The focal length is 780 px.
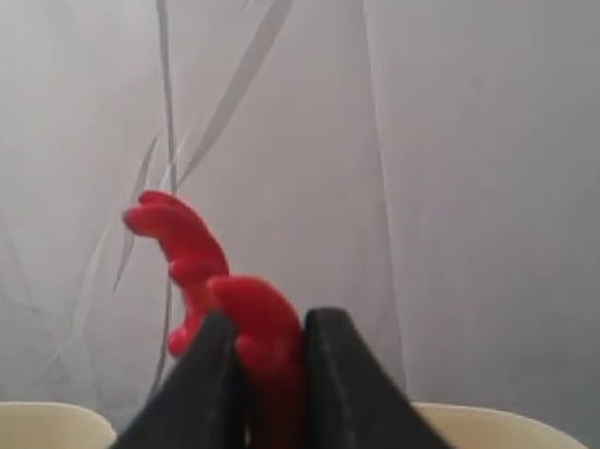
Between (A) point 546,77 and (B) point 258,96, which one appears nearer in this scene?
(A) point 546,77

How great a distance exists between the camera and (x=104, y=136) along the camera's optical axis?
1.799ft

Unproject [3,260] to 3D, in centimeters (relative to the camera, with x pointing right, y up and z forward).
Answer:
(-23.4, -2.8, 61.8)

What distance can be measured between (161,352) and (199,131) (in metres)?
0.185

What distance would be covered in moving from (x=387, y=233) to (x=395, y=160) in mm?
52

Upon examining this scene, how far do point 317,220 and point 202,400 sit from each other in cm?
45.1

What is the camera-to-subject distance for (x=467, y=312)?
541 millimetres

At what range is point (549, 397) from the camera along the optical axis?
551 millimetres

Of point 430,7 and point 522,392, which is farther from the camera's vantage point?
point 522,392

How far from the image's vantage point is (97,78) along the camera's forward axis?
53.1cm

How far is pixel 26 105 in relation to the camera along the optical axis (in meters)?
0.554

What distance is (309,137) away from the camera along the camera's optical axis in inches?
20.37

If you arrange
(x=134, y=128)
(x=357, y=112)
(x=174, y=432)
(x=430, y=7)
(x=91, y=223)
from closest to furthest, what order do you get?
(x=174, y=432) → (x=430, y=7) → (x=357, y=112) → (x=134, y=128) → (x=91, y=223)

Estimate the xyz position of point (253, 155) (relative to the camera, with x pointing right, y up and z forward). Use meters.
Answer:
(-0.031, 0.047, 0.531)

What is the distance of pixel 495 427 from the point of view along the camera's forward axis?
338 mm

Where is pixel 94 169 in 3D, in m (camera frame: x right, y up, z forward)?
(-0.149, 0.040, 0.562)

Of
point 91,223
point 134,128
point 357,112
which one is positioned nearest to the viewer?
point 357,112

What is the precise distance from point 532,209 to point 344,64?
0.150 meters

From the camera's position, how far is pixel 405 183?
515 mm

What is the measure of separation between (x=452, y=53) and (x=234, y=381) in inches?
16.03

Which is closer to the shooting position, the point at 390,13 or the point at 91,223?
the point at 390,13

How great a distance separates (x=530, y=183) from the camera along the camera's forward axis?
496mm

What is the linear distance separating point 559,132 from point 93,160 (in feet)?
1.039
